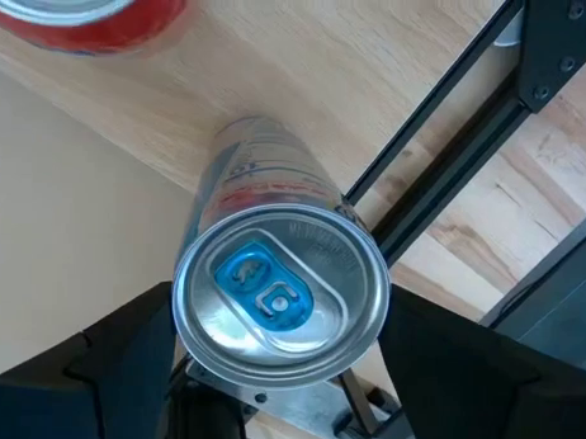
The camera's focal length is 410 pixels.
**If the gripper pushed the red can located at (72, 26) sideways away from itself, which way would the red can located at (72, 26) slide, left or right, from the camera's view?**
left

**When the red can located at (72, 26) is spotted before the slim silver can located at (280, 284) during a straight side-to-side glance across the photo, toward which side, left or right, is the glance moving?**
right

